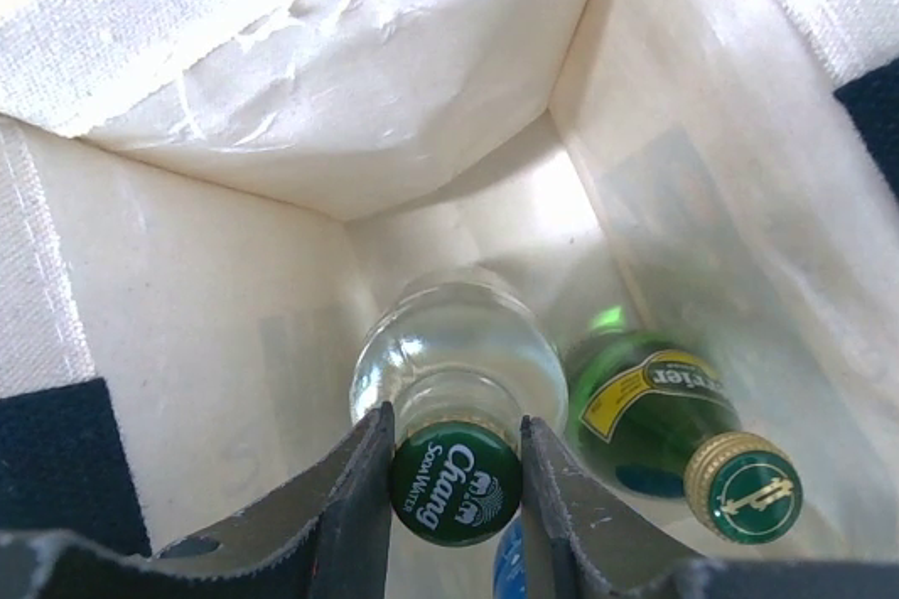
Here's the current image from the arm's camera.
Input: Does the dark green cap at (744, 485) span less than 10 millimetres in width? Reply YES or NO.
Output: NO.
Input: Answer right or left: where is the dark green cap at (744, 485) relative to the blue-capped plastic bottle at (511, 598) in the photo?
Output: right
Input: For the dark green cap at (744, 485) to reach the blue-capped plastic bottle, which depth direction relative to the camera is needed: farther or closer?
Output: closer
